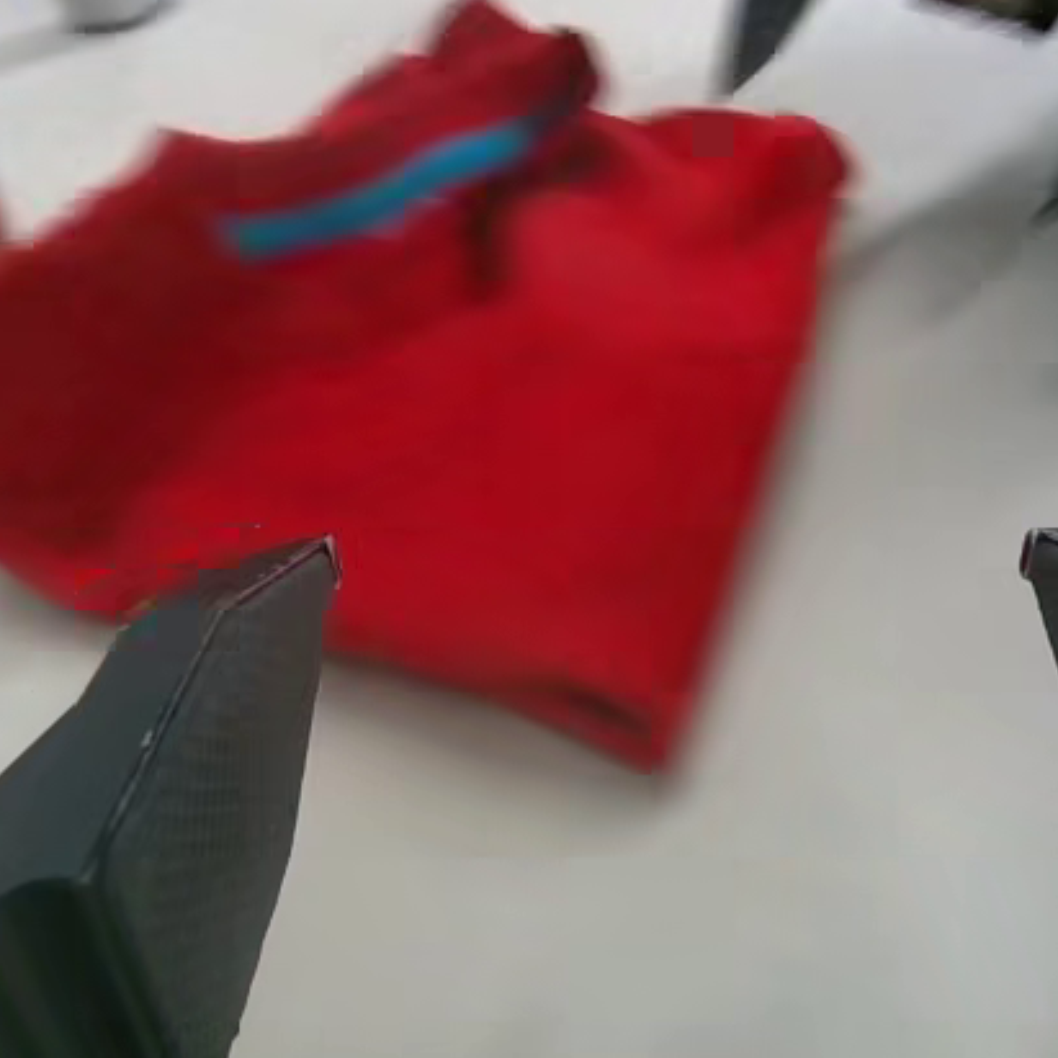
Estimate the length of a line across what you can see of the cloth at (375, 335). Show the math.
True span ≈ 16.3 cm
Edge pixels: (51, 231), (765, 460)
Span in the image = √((765 - 51)² + (460 - 231)²) = 750 px
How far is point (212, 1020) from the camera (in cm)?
6.7
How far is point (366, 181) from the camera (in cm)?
26.7
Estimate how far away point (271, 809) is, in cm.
8.0
